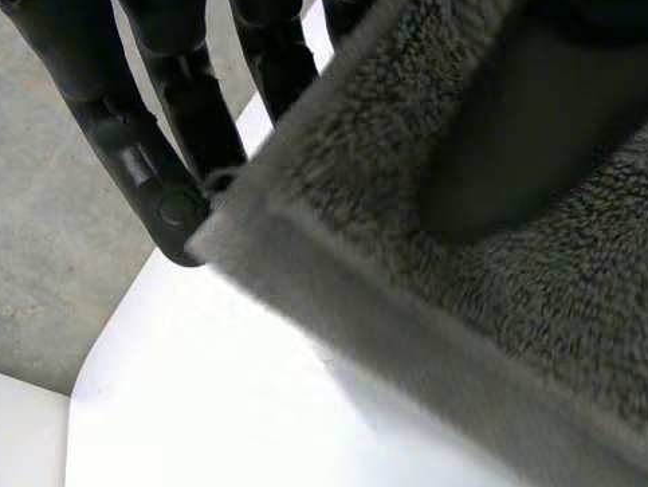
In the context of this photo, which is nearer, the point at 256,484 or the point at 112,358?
the point at 256,484

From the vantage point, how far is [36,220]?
49.1cm

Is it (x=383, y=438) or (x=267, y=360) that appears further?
(x=267, y=360)

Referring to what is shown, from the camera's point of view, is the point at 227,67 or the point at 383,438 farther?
the point at 227,67

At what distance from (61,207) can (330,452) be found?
0.411m

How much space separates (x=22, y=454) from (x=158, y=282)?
0.172 metres

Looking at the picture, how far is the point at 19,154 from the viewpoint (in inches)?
18.54

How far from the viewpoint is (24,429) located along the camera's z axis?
44.5cm

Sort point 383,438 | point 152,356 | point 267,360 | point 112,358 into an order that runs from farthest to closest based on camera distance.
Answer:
1. point 112,358
2. point 152,356
3. point 267,360
4. point 383,438

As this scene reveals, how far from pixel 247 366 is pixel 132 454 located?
12.9 cm

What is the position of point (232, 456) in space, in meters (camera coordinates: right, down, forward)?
(-0.041, 0.097, 0.236)

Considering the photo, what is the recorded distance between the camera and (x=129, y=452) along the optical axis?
335mm

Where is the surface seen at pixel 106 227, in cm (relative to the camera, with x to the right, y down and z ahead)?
(-21.1, -1.5, 51.5)

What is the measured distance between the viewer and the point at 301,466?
0.195 m

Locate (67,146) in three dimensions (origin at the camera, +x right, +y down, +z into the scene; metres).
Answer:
(-0.233, -0.088, 0.484)

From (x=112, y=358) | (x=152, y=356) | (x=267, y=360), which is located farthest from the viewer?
(x=112, y=358)

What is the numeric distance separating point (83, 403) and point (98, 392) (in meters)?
0.035

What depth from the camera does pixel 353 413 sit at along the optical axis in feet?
0.606

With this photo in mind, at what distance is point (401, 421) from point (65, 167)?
0.434 metres

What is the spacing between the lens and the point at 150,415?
13.21 inches

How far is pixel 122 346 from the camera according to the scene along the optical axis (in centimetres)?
45.4

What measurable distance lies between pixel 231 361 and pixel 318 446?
10.0 centimetres

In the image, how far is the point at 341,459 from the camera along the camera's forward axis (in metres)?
0.179
